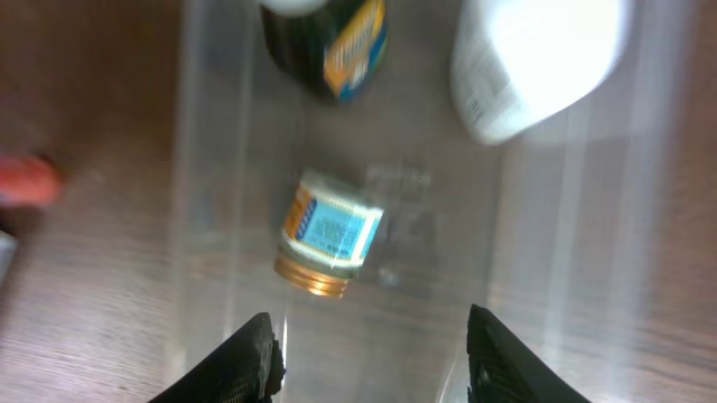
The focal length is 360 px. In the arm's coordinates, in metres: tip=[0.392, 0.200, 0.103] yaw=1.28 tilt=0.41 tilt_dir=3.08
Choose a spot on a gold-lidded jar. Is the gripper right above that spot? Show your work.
Gold-lidded jar: at (329, 228)
Spot straight below the gripper: (376, 256)
Gap right in the picture ~ -0.019 m
Gap up in the picture ~ 0.019 m
Picture right, in the arm's axes = (cos(yaw), sin(yaw)) = (cos(1.28), sin(1.28)) = (0.287, 0.958)
Picture up, in the arm's axes = (-sin(yaw), cos(yaw)) = (-0.958, 0.287)
Move = gap right * picture right + gap up * picture up = -0.019 * (0.287, 0.958) + 0.019 * (-0.958, 0.287) = (-0.024, -0.013) m
Target = tip + move = (0.392, 0.200) + (-0.024, -0.013) = (0.368, 0.187) m
Length of the move = sqrt((-0.024)**2 + (-0.013)**2) = 0.027 m
Lined up (within 0.02 m)? 0.027 >= 0.02, so no
